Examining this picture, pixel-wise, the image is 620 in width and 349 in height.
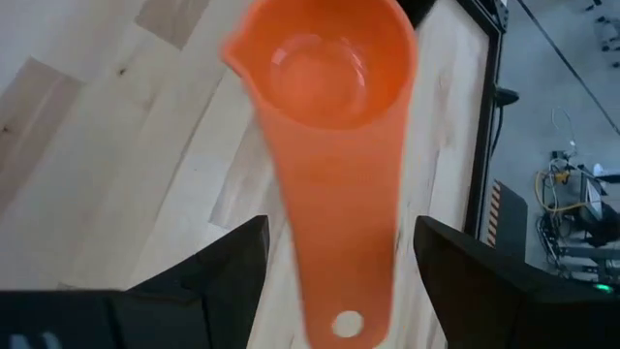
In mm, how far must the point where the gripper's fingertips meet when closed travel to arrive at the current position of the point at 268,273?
241

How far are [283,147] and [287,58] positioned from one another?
0.036 meters

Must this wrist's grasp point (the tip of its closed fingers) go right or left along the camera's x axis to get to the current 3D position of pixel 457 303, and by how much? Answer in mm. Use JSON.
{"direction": "right", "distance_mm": 27}

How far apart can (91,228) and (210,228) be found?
0.311ft

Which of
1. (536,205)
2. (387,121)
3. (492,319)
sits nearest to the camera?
(492,319)

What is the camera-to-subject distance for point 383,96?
0.111 m

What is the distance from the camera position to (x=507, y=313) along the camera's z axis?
6.4 centimetres

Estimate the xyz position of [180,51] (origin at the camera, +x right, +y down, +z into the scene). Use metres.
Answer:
(-0.130, -0.122, 0.308)

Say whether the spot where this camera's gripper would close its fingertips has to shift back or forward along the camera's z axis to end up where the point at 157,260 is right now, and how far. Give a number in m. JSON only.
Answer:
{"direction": "forward", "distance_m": 0.164}

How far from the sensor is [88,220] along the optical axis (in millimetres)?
250

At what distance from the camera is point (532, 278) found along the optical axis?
0.212ft

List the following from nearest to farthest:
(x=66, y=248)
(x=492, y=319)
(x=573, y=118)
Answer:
(x=492, y=319) < (x=66, y=248) < (x=573, y=118)

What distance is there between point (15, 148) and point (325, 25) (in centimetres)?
25.6

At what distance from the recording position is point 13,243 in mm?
224

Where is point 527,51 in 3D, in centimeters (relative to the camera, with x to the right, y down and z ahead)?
(180.4, -105.2, 264.1)

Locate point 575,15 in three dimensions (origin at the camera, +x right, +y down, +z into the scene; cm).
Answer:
(265.9, -163.9, 318.0)

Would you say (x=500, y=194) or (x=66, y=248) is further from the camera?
(x=500, y=194)

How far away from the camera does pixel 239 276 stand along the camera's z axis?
78 mm

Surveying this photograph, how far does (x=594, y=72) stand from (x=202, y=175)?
4.297 meters

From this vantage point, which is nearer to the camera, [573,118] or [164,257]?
[164,257]

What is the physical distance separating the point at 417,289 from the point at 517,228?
7.236 ft

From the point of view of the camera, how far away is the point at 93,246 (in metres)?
0.250

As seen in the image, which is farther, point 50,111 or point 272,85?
point 50,111

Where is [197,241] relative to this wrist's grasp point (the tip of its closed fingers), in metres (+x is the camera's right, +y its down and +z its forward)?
(-0.119, 0.042, 0.185)

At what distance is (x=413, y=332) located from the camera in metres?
0.434

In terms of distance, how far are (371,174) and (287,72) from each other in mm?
46

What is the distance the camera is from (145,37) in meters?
0.292
